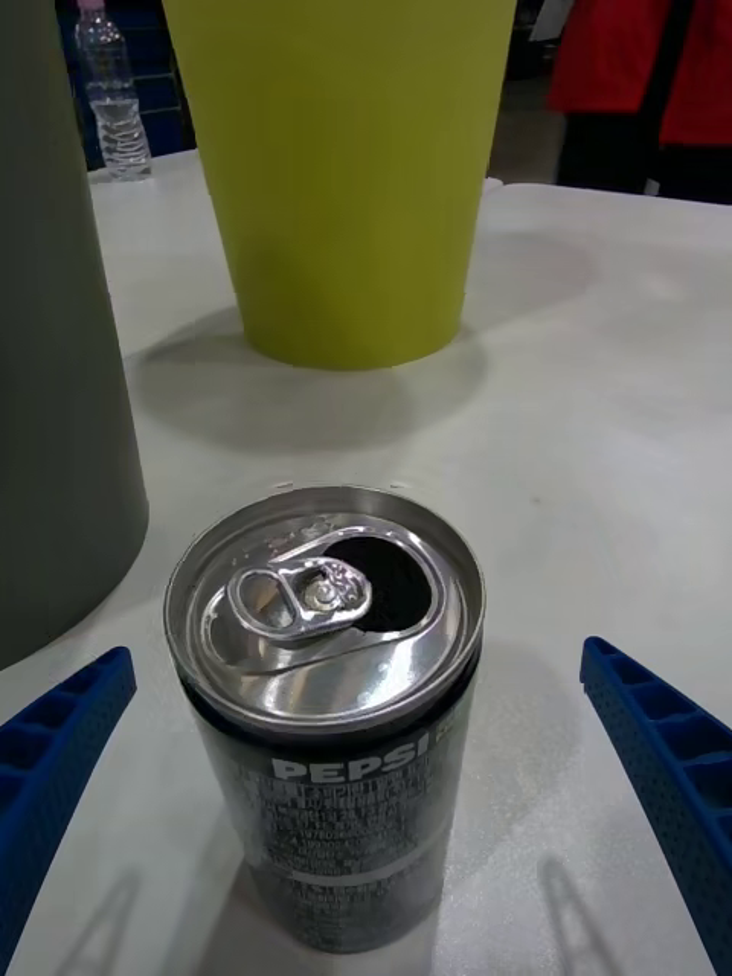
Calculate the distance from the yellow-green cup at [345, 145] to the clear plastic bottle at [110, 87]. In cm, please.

70.5

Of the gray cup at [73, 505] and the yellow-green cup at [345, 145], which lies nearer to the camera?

gray cup

